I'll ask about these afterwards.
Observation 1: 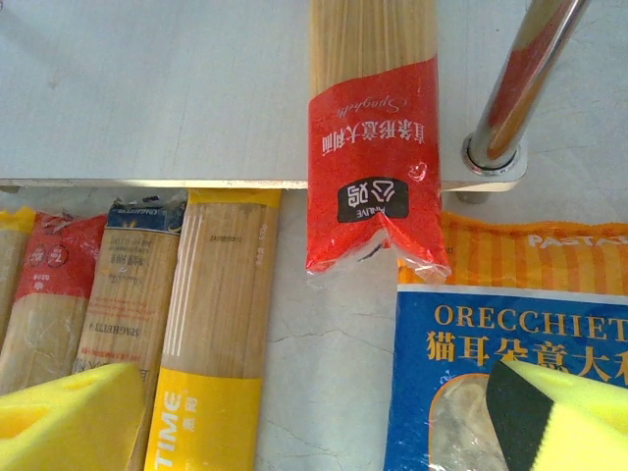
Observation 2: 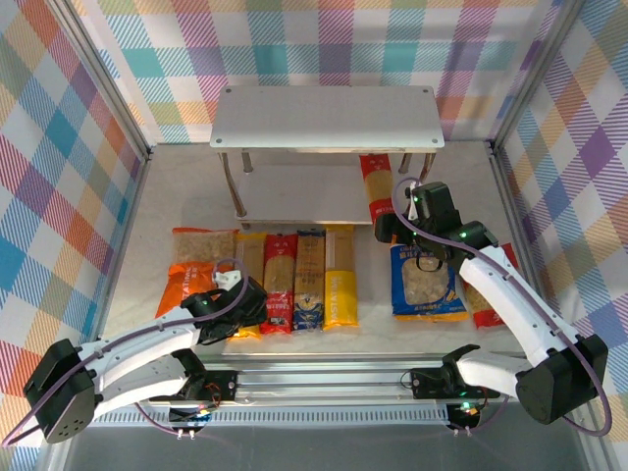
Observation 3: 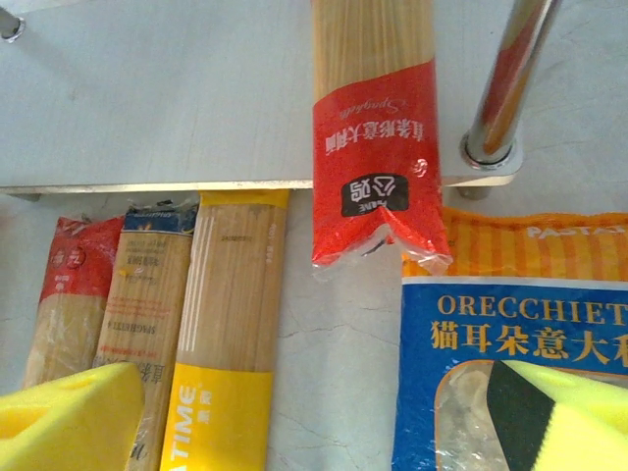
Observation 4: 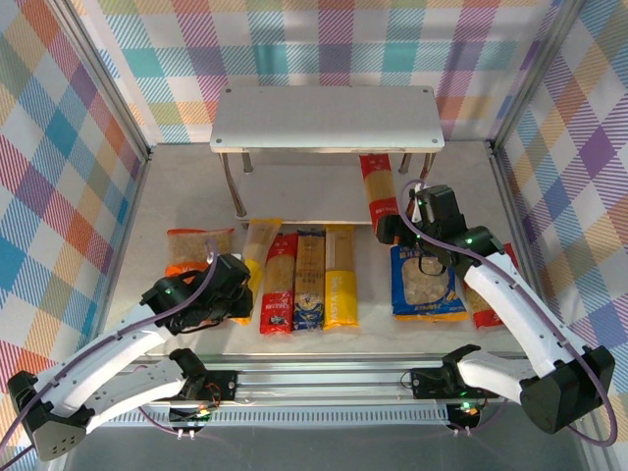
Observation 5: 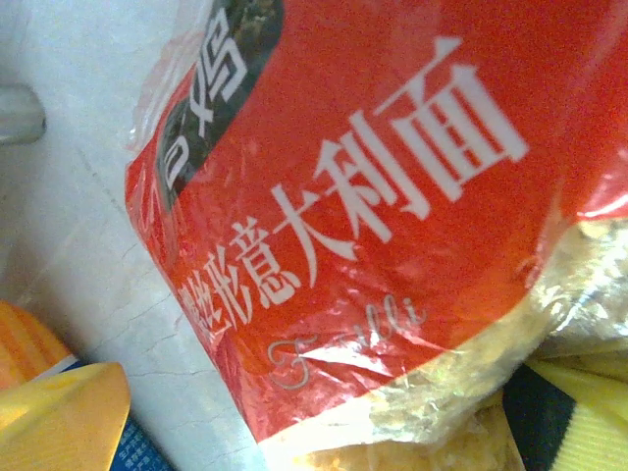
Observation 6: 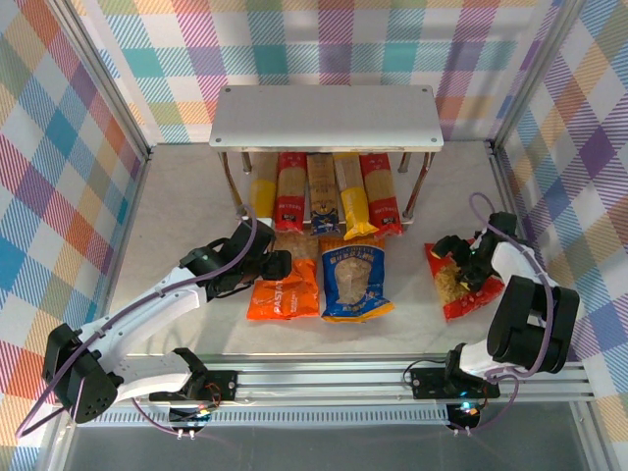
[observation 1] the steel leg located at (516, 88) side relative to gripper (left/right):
right
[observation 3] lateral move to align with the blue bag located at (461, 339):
right: 0.087 metres
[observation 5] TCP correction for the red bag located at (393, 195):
right: 0.010 metres; up: 0.054 metres
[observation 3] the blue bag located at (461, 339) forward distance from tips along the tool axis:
0.109 metres
